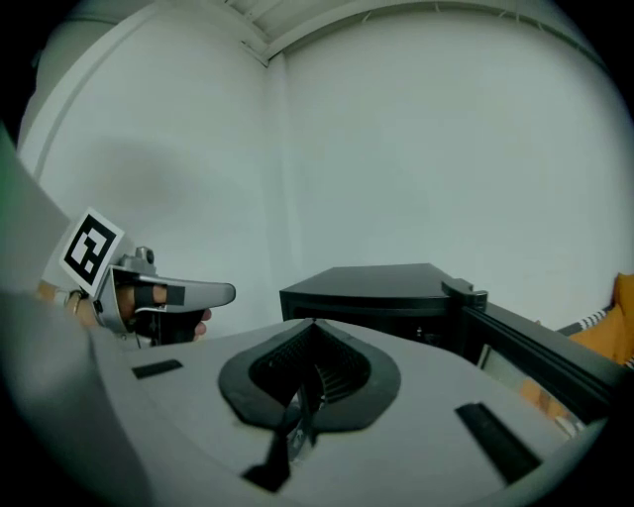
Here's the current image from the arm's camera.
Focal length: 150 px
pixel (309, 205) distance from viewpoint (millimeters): 670
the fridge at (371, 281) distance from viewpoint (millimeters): 342
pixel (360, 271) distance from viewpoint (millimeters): 480
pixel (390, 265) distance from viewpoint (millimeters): 511
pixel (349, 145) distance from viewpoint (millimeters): 557
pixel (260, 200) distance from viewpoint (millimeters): 711
